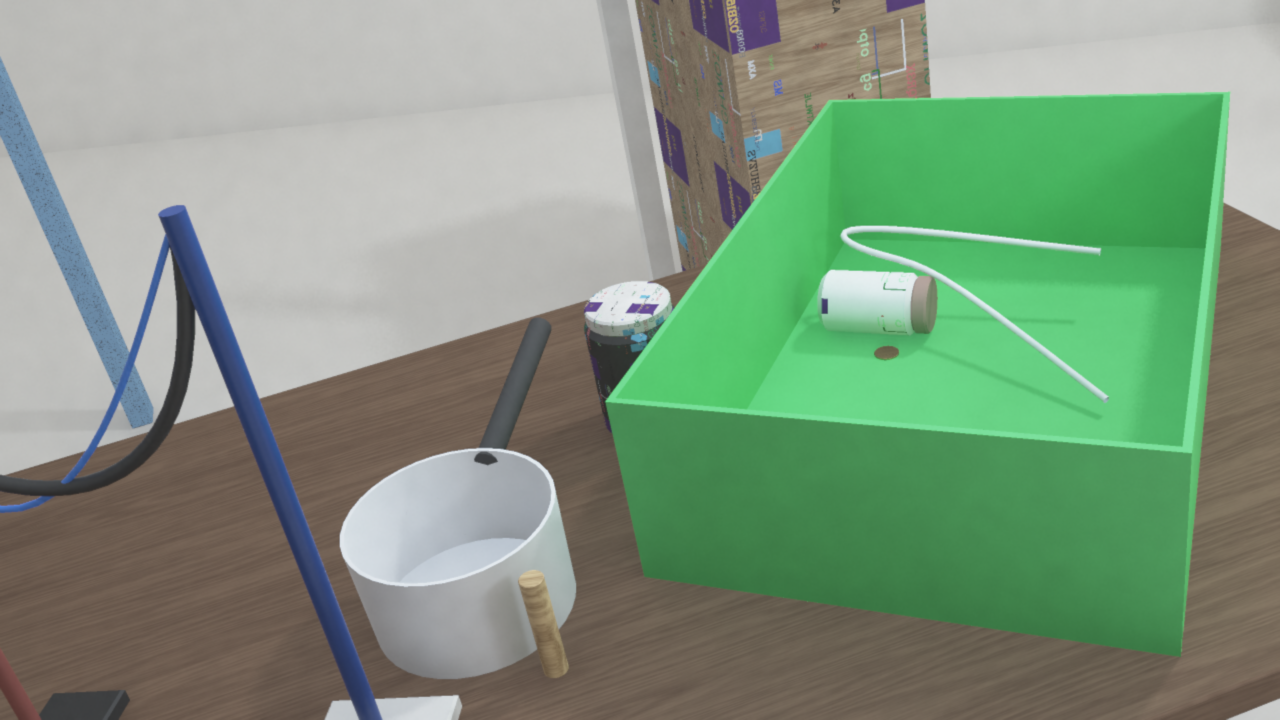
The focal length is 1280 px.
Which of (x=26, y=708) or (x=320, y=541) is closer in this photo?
(x=26, y=708)

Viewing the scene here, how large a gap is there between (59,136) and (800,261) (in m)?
4.275

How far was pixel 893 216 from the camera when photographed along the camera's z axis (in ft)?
4.731

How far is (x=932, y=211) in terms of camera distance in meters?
1.420

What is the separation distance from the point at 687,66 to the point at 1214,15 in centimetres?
220.7

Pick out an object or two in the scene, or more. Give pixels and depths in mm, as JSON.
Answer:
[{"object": "coin", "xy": [886, 352], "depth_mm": 1252}]

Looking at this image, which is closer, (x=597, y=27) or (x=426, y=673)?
(x=426, y=673)

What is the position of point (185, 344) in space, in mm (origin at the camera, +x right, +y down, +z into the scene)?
(-264, -9, 743)

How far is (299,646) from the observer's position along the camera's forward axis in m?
1.035

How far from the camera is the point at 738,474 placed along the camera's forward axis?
93.6 cm

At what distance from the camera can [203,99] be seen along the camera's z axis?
15.181 ft

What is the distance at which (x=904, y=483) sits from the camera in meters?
0.881

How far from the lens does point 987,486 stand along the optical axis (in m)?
0.855

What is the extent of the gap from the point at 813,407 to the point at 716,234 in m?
1.435

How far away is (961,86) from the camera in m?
3.821

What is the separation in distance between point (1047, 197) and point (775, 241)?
32.2cm

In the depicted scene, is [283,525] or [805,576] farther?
[805,576]

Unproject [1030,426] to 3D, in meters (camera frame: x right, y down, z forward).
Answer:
(0.339, 0.058, 1.113)
